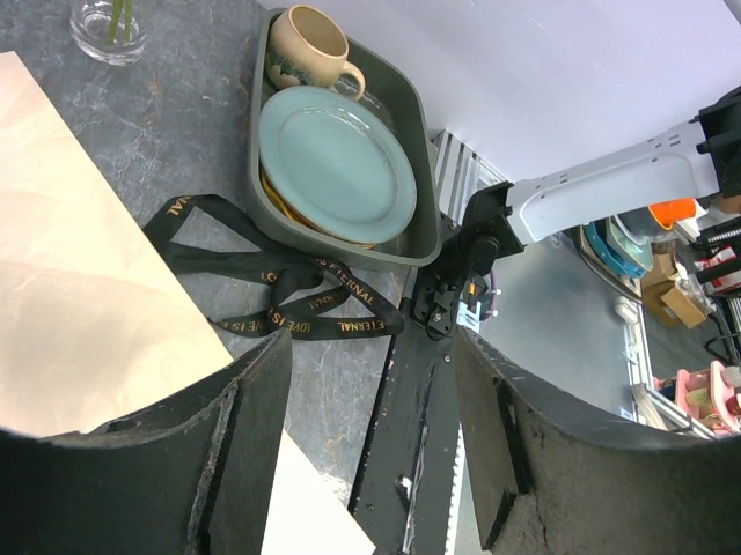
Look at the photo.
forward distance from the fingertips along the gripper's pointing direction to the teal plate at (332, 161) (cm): 39.1
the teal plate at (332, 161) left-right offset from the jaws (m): left by 0.052
